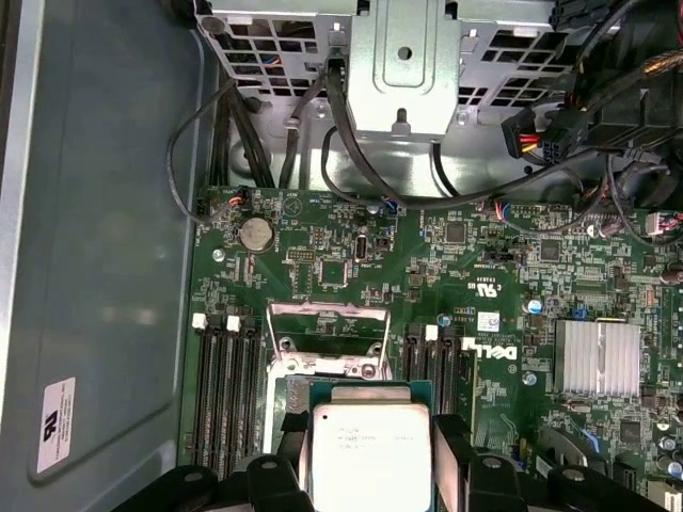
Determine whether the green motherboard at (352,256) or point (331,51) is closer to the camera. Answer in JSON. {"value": "point (331,51)"}
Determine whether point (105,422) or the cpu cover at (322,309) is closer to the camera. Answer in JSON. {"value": "point (105,422)"}
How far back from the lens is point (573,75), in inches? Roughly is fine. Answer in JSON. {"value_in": 7}
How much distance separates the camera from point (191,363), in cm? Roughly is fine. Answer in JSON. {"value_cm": 26}
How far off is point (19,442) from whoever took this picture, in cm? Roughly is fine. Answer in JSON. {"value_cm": 14}
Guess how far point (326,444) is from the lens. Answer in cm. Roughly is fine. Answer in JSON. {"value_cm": 15}
